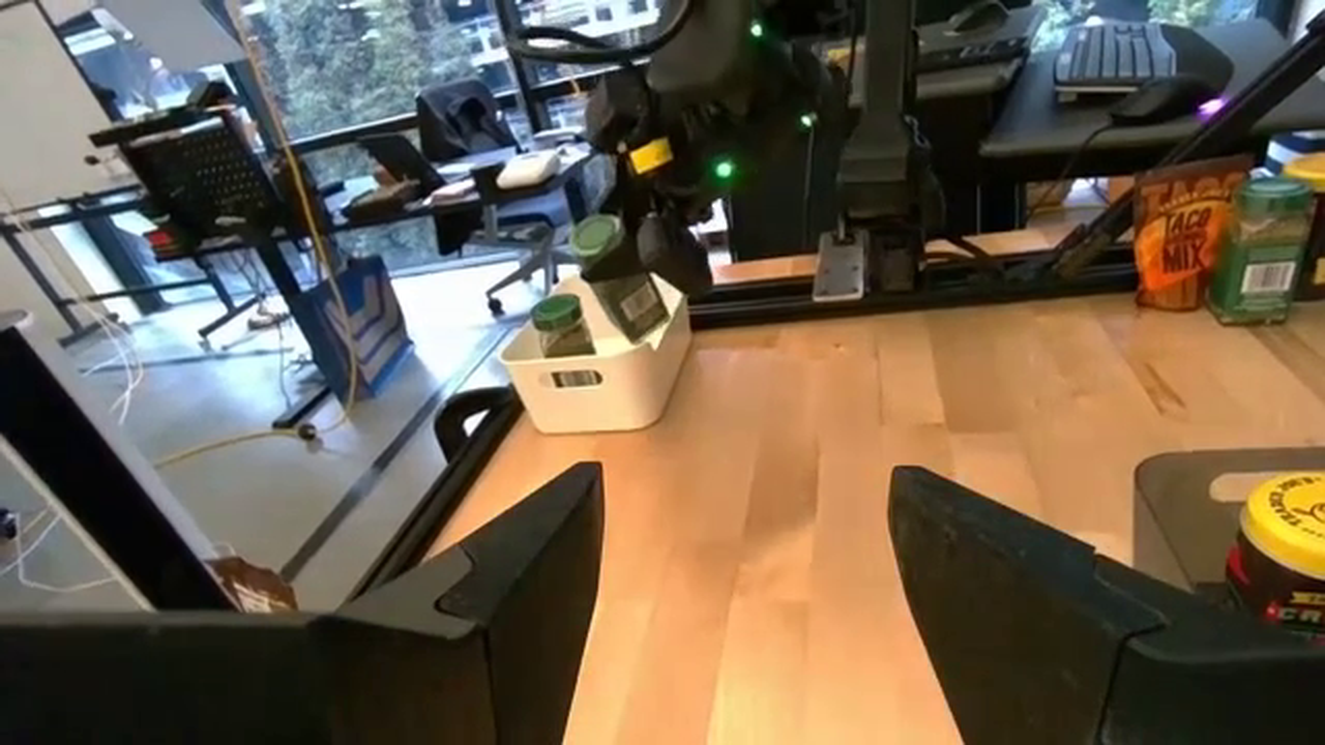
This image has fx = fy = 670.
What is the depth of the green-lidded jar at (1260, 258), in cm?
49.8
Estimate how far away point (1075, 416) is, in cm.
48.2
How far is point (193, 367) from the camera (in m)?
3.58
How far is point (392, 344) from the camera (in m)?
3.02
